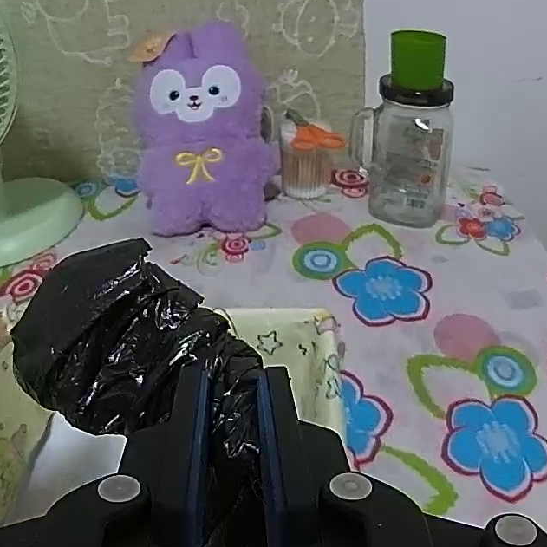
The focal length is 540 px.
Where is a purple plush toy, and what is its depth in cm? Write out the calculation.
Pixel: (207, 166)
Opposite edges: (138, 132), (260, 124)
Size in pixels = √((260 − 138)² + (132 − 124)²) = 122 px
True size ≈ 12.2 cm
Depth = focal length × true size / size in pixels = 540 × 12.2 / 122 = 54.0 cm
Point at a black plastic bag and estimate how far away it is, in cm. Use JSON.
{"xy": [106, 337], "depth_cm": 12.8}
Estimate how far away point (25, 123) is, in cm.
62.2
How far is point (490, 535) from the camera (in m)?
0.063
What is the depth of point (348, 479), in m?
0.076
